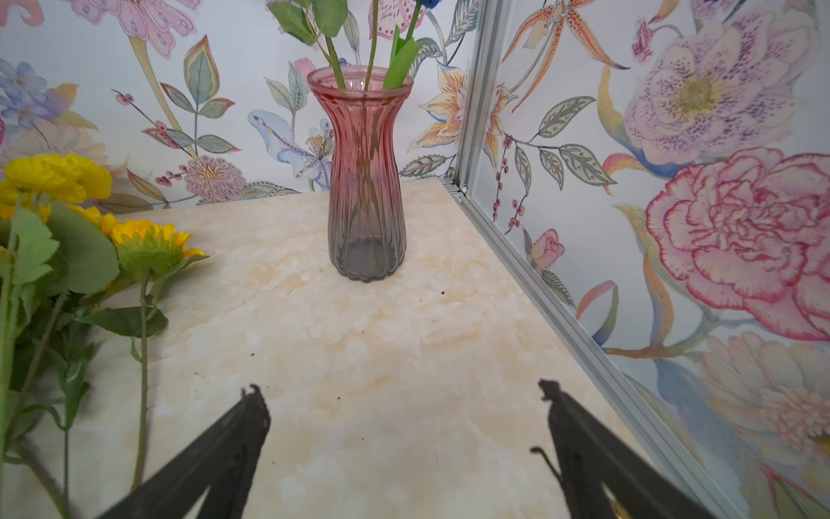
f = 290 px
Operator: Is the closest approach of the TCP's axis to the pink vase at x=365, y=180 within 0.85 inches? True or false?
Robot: False
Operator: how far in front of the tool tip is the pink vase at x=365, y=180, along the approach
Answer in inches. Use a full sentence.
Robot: The forward offset of the pink vase at x=365, y=180 from the gripper's fingertips along the tool axis is 9 inches.
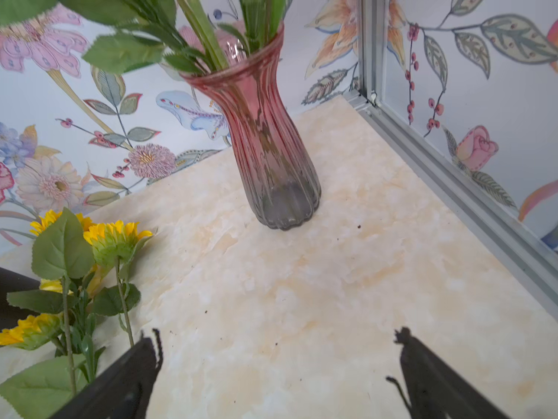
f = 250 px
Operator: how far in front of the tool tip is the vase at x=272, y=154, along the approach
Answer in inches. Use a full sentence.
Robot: The forward offset of the vase from the gripper's fingertips along the tool axis is 8 inches.
